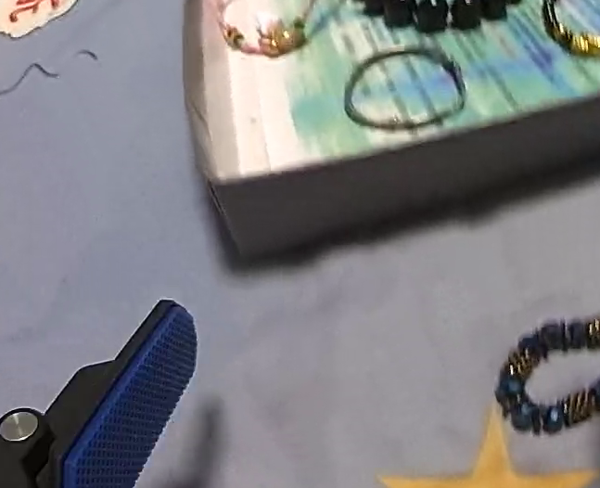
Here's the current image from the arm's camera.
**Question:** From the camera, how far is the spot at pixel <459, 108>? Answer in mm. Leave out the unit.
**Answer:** 196

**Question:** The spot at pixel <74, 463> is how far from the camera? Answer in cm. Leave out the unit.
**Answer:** 7.5

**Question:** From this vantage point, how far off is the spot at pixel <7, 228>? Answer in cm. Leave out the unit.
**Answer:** 20.3

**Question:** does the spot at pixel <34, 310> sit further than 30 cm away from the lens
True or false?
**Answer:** false

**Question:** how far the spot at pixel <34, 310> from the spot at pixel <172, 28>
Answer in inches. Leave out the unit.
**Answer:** 6.1

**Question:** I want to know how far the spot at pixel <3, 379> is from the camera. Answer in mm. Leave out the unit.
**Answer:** 164

